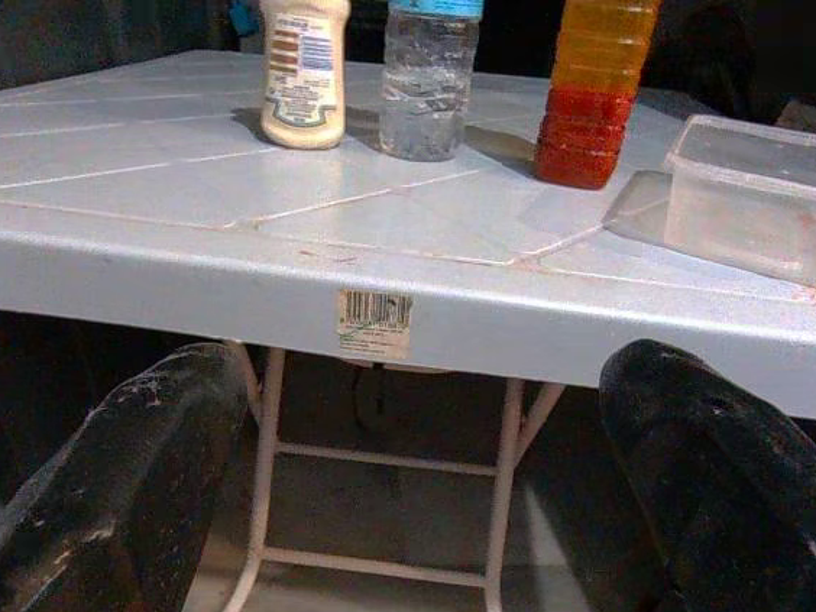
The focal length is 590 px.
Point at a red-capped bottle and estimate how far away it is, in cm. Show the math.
Pixel: (604, 44)
Edges: (552, 79), (634, 97)
Span in pixels = sqrt((634 - 552)^2 + (97 - 79)^2) = 84 px
Real span ≈ 5.2 cm
Distance = focal length * real span / span in pixels = 590 * 5.2 / 84 = 36.5 cm
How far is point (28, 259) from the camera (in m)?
0.262
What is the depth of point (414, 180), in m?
0.385
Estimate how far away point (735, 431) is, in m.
0.070
